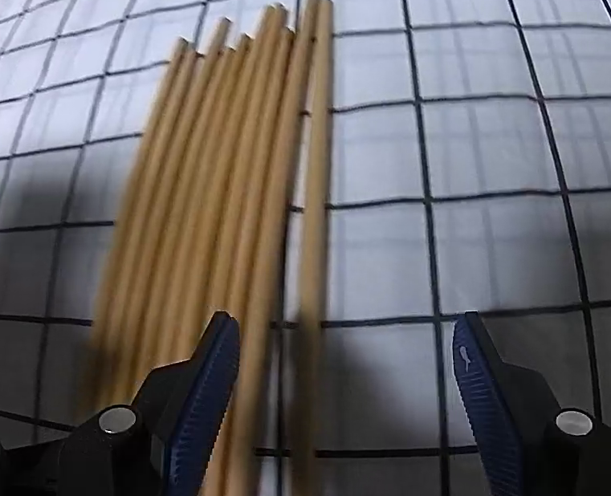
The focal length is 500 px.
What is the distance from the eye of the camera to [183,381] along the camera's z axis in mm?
92

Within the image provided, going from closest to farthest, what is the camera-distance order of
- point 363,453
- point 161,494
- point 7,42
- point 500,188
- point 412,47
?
point 161,494 < point 363,453 < point 500,188 < point 412,47 < point 7,42

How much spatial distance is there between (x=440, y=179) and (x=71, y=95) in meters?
0.17

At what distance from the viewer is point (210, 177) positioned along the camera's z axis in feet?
0.57

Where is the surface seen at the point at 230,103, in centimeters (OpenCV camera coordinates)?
(-3.0, -5.6, 18.5)

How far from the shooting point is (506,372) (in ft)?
0.29

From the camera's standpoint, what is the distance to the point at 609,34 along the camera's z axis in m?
0.16

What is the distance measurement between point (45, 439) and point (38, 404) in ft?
0.04

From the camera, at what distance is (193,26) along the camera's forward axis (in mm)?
210

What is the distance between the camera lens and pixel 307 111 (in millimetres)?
176

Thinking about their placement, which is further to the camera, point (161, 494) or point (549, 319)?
point (549, 319)

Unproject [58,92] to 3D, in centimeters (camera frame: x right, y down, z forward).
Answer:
(-12.5, -7.5, 21.5)

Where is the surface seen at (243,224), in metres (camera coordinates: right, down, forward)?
(-0.020, -0.008, 0.161)

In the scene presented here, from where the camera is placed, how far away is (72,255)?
0.18 m

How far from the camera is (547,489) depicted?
0.06 m

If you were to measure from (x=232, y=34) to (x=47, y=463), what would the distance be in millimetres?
186

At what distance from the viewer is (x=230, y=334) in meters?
0.11

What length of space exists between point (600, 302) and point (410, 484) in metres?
0.08

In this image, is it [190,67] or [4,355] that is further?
[190,67]

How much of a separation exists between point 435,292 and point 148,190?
0.355ft

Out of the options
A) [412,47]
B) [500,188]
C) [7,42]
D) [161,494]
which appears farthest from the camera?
[7,42]

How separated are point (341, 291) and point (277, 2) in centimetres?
13.8

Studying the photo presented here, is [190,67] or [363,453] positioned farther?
[190,67]
